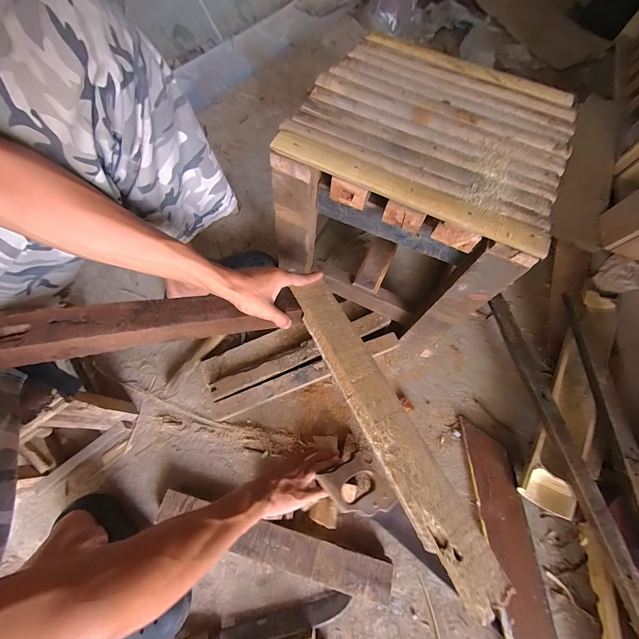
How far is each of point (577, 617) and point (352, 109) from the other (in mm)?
954

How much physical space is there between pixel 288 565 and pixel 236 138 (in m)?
1.109

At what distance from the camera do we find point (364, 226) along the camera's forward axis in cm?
45.4

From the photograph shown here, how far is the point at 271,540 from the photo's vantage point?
50.6cm

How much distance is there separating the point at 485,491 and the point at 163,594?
59.6cm

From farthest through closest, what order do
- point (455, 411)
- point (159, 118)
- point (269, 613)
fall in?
point (455, 411), point (269, 613), point (159, 118)

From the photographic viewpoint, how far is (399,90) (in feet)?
1.485

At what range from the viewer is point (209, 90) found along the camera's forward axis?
978 millimetres

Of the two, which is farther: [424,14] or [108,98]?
[424,14]

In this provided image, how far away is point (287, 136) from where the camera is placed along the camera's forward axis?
38.1 cm

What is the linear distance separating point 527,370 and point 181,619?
78.2 cm

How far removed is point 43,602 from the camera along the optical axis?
19.9 centimetres

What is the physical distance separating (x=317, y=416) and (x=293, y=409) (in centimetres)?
5.5

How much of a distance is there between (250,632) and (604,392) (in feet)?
2.654

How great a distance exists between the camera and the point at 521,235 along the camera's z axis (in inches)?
13.90

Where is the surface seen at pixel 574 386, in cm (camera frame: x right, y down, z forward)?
(60.0, 15.9, 67.1)

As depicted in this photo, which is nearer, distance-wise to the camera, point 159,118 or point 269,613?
point 159,118

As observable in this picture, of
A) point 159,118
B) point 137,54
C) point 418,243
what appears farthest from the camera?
point 418,243

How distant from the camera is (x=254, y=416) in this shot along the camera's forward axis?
61.9cm

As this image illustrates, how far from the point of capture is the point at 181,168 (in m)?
0.405

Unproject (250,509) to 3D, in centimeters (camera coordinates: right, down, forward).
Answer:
(-9.7, 26.8, 40.3)

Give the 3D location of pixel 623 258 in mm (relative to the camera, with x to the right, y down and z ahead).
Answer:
(841, -169, 791)

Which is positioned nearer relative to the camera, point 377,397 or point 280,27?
point 377,397
